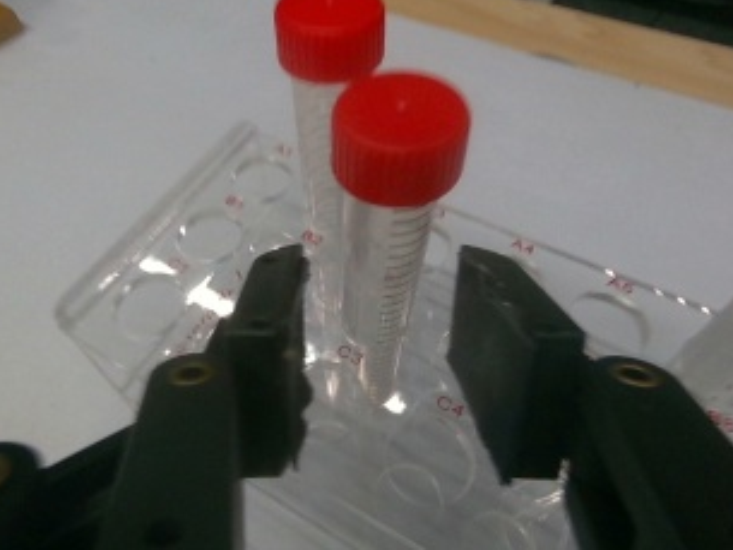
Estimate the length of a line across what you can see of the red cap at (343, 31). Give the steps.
Physical size ≈ 1.9 cm
Endpoints: (277, 31), (383, 31)
Size in the image = 383 − 277 = 106 px
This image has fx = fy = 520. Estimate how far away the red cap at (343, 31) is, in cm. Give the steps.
Depth = focal length × physical size / size in the image = 520 × 1.9 / 106 = 9.3 cm
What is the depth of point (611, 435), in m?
0.061
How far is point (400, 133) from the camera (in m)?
0.074
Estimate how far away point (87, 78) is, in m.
0.294
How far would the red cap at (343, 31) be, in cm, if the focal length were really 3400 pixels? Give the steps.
Depth = focal length × physical size / size in the image = 3400 × 1.9 / 106 = 60.9 cm
